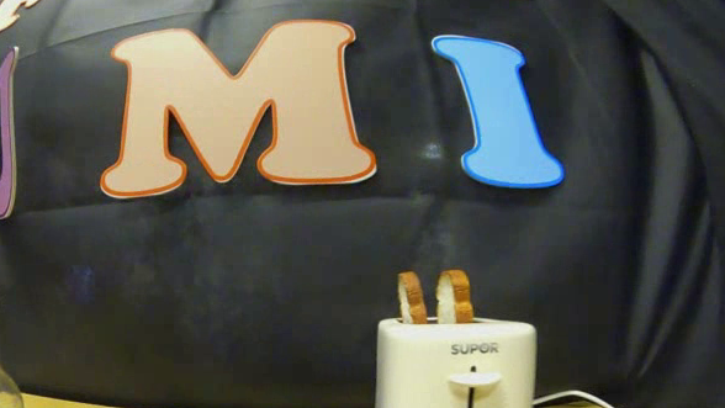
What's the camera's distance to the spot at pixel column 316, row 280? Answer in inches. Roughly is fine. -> 19 in.
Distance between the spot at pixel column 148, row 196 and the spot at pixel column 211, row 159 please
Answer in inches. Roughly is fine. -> 4 in.
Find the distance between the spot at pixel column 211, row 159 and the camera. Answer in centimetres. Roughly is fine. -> 50 cm.
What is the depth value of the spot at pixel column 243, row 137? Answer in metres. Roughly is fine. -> 0.52 m.
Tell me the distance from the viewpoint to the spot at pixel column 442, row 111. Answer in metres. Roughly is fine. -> 0.56 m.
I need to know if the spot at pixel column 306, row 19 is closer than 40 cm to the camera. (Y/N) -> N.
